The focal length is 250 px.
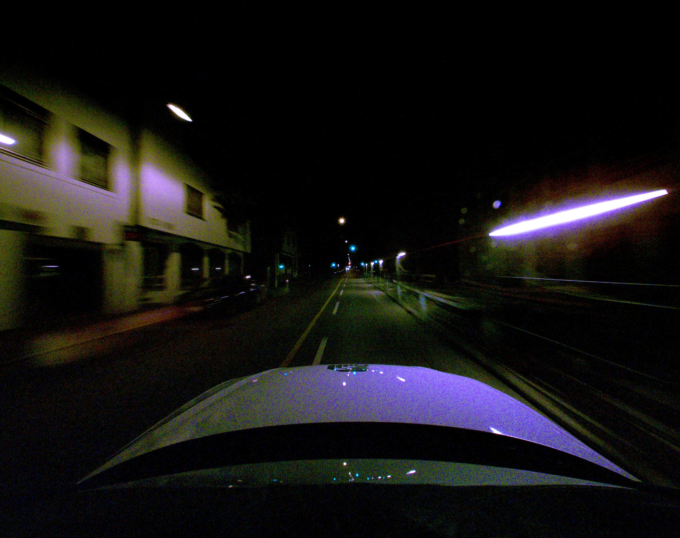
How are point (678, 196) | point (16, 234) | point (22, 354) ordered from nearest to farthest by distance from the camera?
1. point (22, 354)
2. point (16, 234)
3. point (678, 196)

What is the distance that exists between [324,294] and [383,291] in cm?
374

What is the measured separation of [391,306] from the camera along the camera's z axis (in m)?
10.0

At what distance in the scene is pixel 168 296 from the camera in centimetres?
1183

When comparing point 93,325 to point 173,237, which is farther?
point 173,237

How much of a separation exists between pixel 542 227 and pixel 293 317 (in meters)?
16.5

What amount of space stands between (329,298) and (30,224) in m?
10.3

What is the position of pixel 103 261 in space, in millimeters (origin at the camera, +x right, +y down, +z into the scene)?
(-8073, -196, 8501)

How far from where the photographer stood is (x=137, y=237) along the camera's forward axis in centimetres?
925

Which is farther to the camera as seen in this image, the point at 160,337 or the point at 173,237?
the point at 173,237

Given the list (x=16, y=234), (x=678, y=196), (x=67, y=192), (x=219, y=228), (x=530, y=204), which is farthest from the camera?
(x=530, y=204)

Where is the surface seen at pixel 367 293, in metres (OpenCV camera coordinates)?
(1.33, 1.54, 15.12)

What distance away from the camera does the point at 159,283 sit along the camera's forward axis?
12067 mm

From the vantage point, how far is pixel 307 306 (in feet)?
34.3

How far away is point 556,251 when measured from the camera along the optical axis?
17.3 metres

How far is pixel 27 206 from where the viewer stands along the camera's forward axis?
21.5 feet

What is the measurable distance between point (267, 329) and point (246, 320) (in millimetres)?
1837

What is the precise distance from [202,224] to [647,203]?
2002 centimetres

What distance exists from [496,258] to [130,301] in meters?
23.7

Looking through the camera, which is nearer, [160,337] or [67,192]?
[160,337]

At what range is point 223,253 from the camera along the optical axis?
16619mm

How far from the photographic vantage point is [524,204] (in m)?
18.6

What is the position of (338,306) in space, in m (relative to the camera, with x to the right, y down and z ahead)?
(-0.25, 1.55, 10.18)
